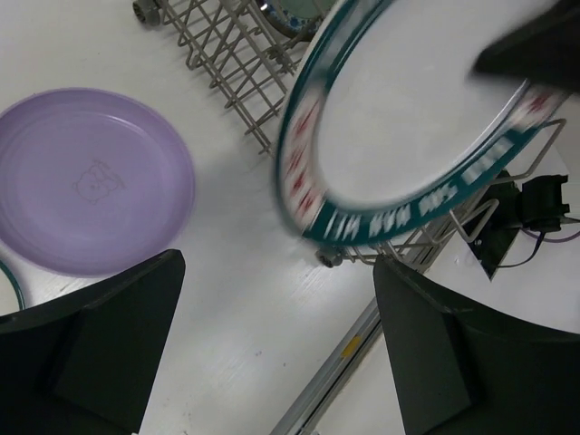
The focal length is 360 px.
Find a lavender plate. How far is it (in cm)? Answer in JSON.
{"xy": [97, 169], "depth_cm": 38.5}
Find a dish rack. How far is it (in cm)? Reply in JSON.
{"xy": [242, 31], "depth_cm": 33.8}
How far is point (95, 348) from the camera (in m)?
0.087
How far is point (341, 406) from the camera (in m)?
0.485
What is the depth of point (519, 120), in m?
0.209
